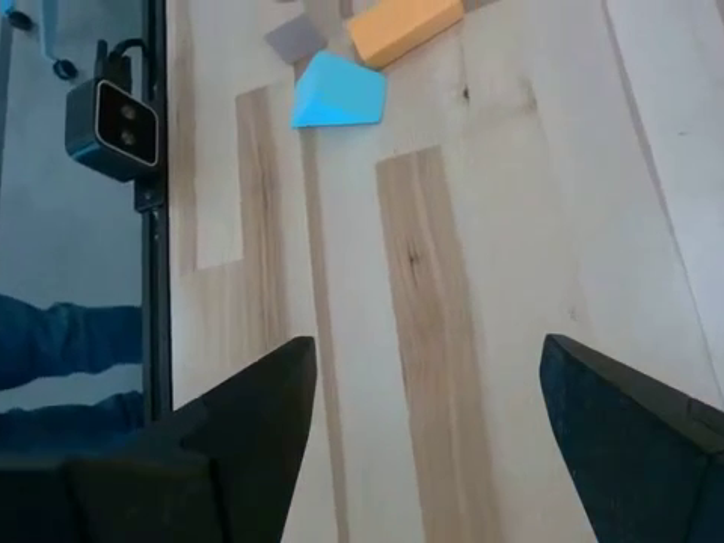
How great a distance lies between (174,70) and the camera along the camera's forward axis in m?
0.35

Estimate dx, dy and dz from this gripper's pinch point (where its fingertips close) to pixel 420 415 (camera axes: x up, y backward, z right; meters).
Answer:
(-0.050, -0.125, 0.013)

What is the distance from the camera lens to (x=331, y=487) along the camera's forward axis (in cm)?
24.2

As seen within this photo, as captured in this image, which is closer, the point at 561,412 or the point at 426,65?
the point at 561,412

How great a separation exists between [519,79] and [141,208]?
24.5 centimetres

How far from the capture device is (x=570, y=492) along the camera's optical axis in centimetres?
20.3

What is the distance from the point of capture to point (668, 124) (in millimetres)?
219

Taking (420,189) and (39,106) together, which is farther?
(39,106)

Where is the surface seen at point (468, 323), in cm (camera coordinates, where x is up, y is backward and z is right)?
(-2.5, -23.4, 5.2)

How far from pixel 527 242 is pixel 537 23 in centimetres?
12.0

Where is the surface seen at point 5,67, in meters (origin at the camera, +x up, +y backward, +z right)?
(0.782, -1.917, -1.363)

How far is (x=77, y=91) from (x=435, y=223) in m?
0.22

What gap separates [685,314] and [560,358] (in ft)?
0.48

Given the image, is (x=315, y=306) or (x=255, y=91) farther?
(x=255, y=91)

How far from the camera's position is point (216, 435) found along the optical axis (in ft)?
0.21

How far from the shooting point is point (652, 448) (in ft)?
0.22

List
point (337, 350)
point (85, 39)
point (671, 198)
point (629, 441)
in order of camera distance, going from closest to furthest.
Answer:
1. point (629, 441)
2. point (671, 198)
3. point (337, 350)
4. point (85, 39)

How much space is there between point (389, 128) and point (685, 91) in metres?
0.14

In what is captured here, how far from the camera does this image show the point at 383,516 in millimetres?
230

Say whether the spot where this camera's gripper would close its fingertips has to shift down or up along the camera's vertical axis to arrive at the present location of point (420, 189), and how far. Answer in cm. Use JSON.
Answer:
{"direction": "up", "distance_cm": 6.3}

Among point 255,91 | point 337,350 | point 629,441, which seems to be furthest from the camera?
point 255,91

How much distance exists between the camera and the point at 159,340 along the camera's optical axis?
0.985 ft

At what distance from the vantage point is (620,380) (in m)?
0.08

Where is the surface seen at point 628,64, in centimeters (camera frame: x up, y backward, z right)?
(10.1, -23.1, 13.0)

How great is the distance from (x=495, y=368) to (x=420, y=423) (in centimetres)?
4.5

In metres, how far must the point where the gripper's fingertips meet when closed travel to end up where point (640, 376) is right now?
0.04

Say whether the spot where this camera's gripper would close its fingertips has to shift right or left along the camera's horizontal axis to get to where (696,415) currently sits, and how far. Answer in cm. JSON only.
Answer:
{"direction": "right", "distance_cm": 3.1}
